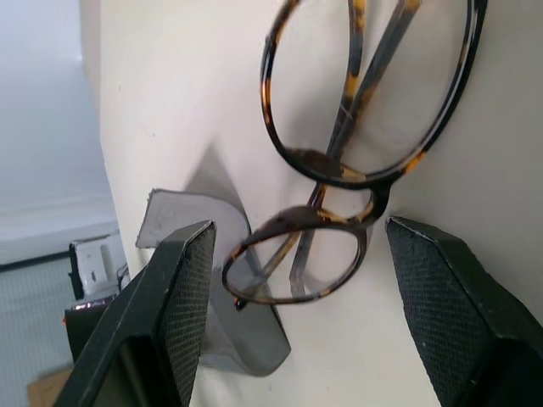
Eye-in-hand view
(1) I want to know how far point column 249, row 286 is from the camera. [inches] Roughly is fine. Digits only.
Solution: 6
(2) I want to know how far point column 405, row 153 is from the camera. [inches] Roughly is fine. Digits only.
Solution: 3
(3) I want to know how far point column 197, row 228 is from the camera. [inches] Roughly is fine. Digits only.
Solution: 4
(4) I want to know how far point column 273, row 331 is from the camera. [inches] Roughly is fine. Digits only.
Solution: 6
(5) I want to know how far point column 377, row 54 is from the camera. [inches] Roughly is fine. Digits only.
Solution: 3
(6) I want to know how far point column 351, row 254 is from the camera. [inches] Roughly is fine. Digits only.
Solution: 4
